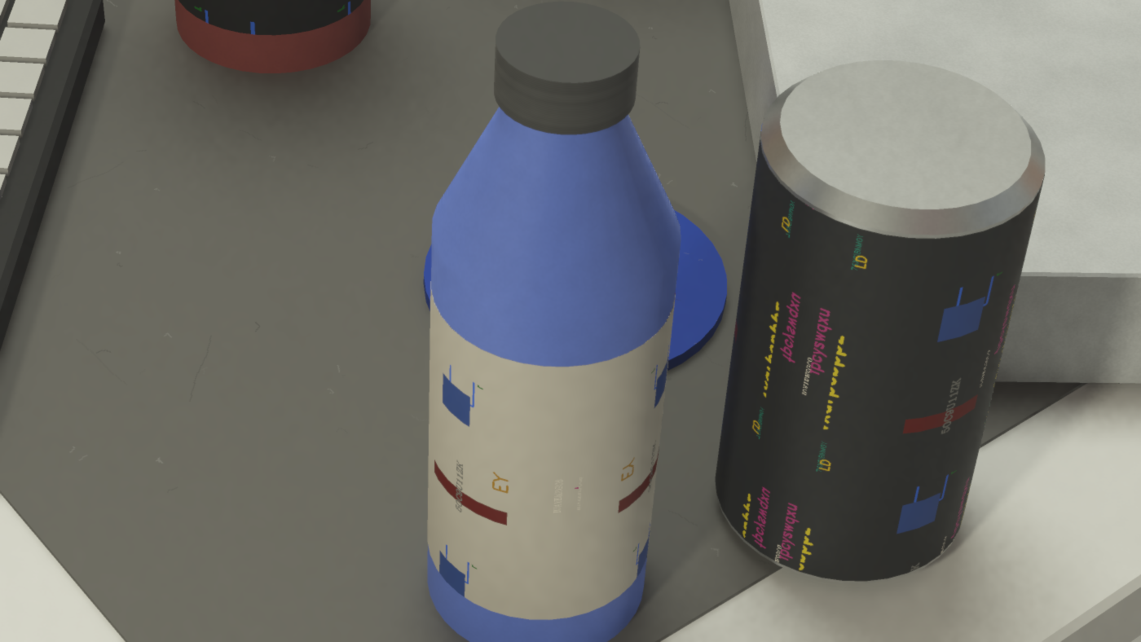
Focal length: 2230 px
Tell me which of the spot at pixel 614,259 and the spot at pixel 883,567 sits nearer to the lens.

Weighing the spot at pixel 614,259 against the spot at pixel 883,567 for camera distance, the nearer is the spot at pixel 614,259.

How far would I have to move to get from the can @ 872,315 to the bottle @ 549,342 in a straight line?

The actual distance between the can @ 872,315 and the bottle @ 549,342 is close to 7.9 centimetres.

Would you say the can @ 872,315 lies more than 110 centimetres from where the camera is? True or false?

False

